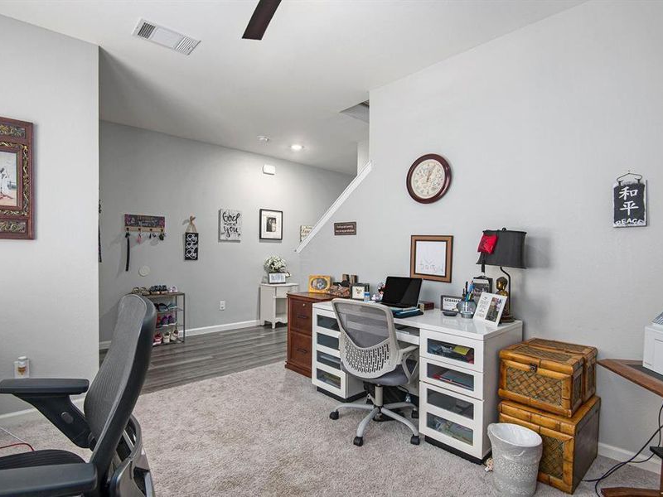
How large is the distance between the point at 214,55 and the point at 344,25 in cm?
113

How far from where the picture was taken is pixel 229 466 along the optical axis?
2095mm

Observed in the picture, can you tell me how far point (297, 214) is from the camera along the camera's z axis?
6.58 metres

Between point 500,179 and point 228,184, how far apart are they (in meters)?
4.11

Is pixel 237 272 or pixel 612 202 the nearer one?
pixel 612 202

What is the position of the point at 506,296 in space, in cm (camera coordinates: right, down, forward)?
(117, 32, 247)

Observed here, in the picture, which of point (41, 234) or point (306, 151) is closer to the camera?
point (41, 234)

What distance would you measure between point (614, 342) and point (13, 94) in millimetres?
4332

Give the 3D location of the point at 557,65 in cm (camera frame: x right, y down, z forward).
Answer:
(150, -122, 247)

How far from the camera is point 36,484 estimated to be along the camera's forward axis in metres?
0.74

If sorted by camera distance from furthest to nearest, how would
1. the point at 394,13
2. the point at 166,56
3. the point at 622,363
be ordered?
the point at 166,56
the point at 394,13
the point at 622,363

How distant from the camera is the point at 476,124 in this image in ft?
9.36

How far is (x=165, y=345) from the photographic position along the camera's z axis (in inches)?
181

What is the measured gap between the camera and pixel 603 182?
2.28 metres

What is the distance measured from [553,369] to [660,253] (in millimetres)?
906

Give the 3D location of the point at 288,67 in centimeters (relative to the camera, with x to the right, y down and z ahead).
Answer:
(-38, -159, 317)

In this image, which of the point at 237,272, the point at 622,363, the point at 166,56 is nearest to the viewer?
the point at 622,363

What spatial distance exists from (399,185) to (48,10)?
295 cm

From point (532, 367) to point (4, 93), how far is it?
12.8ft

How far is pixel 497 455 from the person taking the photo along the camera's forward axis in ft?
6.35

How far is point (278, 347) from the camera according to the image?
4629 mm

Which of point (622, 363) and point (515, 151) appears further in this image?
point (515, 151)

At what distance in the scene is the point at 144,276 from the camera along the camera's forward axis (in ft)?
15.7
